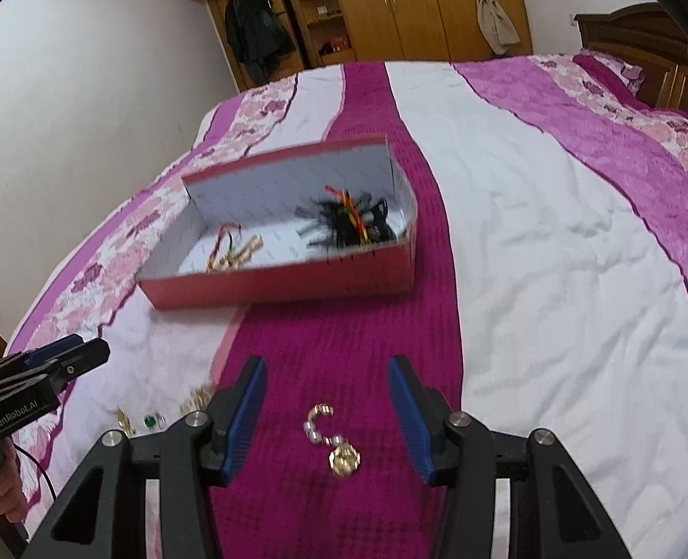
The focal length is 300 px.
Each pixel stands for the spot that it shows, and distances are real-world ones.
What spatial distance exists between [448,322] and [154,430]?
242 millimetres

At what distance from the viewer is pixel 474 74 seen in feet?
2.846

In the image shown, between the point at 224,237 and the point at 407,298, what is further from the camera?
the point at 224,237

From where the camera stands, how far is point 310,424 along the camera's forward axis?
16.9cm

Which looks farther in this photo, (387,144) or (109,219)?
(109,219)

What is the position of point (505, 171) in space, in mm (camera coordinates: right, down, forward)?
(217, -144, 343)

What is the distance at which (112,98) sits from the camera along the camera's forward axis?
125.4 cm

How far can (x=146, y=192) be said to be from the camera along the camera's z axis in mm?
697

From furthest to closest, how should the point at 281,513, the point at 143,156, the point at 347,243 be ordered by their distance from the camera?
the point at 143,156 > the point at 347,243 > the point at 281,513

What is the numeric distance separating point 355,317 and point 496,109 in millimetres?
730

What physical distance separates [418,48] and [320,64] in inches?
37.88

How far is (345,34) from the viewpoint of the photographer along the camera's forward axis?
212.3 centimetres

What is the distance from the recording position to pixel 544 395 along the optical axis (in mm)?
144

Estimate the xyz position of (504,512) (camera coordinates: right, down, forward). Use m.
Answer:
(0.086, 0.119, 0.104)

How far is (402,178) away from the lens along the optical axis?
29.1 centimetres

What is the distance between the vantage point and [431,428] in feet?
0.237

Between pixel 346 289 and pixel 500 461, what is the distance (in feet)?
0.611
